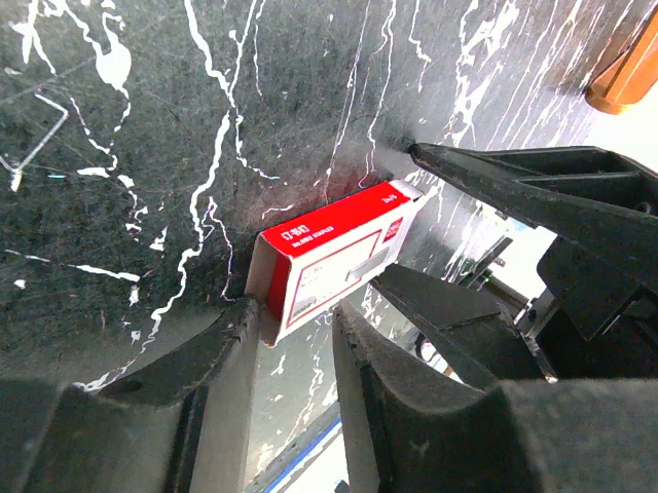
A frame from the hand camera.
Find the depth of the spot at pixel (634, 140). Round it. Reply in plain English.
Roughly 63 cm from the viewpoint.
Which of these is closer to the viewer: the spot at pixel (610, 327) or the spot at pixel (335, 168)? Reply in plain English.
The spot at pixel (335, 168) sits closer.
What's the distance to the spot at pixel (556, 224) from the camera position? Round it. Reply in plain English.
Maybe 15 cm.
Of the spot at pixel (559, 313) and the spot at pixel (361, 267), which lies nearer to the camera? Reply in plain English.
The spot at pixel (361, 267) is in front.
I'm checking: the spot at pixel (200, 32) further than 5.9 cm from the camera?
yes
